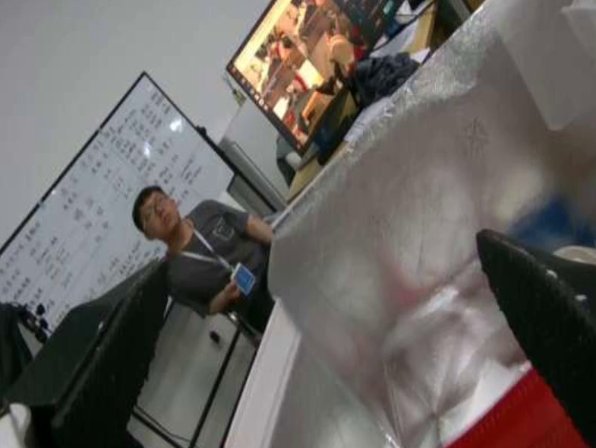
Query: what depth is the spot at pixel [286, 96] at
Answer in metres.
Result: around 1.339 metres
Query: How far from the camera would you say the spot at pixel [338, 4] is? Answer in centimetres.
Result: around 141.0 centimetres
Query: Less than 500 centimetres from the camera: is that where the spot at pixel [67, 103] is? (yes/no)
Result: yes
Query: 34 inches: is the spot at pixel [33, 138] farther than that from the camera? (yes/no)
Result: yes
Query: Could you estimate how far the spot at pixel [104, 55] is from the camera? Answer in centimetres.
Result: around 242.6 centimetres
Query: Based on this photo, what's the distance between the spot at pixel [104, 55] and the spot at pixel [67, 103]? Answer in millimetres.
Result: around 363 millimetres
